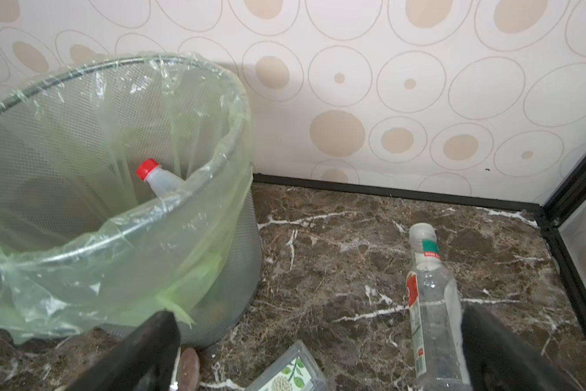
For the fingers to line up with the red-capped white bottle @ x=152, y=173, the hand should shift 23.5 cm to the left.
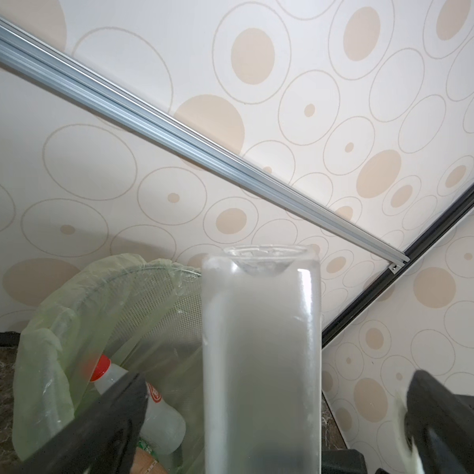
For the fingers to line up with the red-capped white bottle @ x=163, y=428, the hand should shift 16.9 cm to the left.
